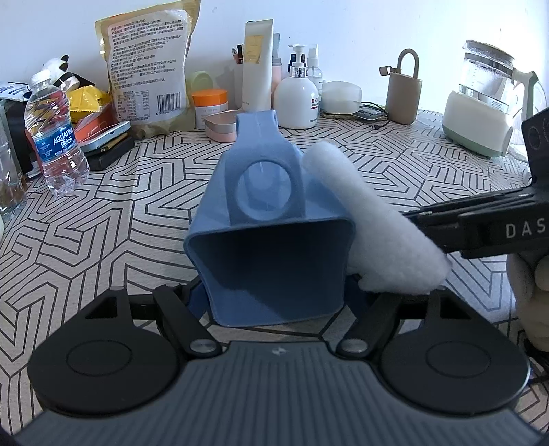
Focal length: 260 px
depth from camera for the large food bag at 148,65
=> 304 mm
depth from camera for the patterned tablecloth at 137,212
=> 213 mm
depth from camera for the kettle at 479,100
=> 330 mm
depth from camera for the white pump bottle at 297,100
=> 374 mm
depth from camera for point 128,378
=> 44 mm
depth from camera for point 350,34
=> 483 mm
